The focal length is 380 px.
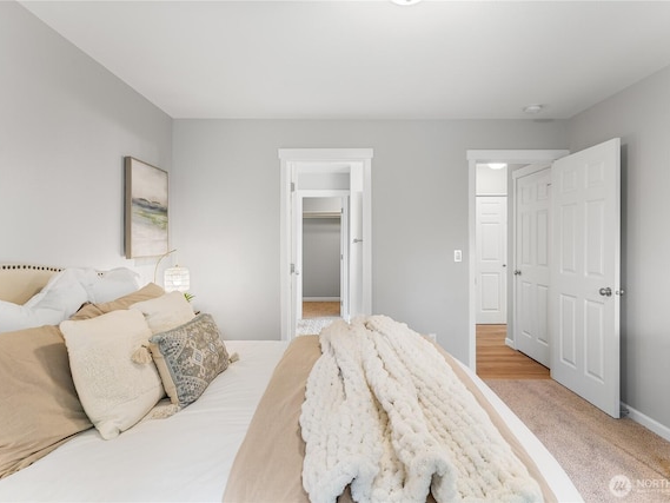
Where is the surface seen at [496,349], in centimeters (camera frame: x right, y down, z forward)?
(197, 119, 464)

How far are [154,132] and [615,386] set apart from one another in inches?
161

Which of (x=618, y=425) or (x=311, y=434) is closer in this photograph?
(x=311, y=434)

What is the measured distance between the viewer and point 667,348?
2.49 metres

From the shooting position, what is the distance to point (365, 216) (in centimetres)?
366

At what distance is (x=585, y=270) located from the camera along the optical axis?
3.05 meters

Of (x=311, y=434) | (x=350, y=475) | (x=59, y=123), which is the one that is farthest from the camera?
(x=59, y=123)

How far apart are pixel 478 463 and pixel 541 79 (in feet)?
8.86

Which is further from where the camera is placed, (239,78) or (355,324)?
(239,78)

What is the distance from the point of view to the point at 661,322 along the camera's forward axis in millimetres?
2539

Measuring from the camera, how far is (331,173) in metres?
6.14

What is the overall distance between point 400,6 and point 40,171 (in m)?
1.98

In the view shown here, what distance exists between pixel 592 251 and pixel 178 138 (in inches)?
145

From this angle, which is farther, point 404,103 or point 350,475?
point 404,103

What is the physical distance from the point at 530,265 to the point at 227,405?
12.5 feet

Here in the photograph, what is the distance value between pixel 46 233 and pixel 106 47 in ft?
3.78

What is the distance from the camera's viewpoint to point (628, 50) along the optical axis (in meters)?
2.26

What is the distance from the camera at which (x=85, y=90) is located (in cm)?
233

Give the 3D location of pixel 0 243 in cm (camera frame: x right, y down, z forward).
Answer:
(-149, -4, 172)

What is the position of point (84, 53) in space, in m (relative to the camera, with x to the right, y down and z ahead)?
(-1.51, -1.19, 2.32)

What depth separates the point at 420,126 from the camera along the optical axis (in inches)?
141

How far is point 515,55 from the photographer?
234 cm

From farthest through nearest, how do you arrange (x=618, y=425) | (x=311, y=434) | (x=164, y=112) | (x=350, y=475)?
(x=164, y=112) → (x=618, y=425) → (x=311, y=434) → (x=350, y=475)
